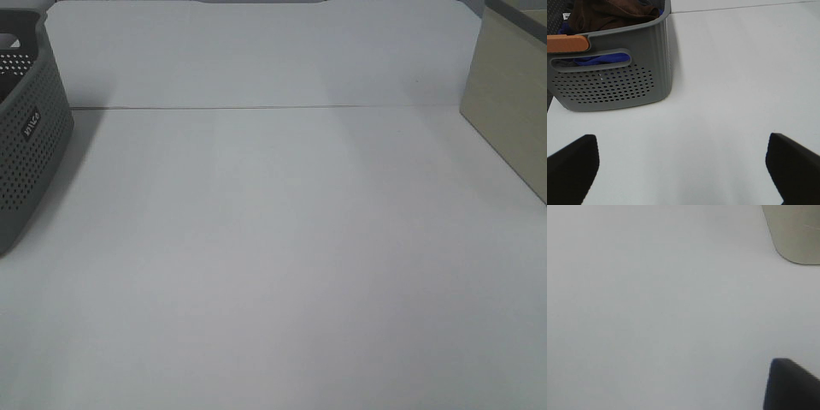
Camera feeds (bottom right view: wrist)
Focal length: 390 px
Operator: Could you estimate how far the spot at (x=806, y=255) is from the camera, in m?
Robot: 0.454 meters
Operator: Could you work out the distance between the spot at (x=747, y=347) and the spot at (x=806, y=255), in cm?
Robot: 13.9 centimeters
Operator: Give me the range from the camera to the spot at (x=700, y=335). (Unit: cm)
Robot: 39.5 centimeters
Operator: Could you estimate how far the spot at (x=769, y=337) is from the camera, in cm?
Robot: 40.1 centimeters
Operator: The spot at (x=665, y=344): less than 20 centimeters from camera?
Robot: no
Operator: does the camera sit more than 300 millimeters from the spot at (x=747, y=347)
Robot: yes
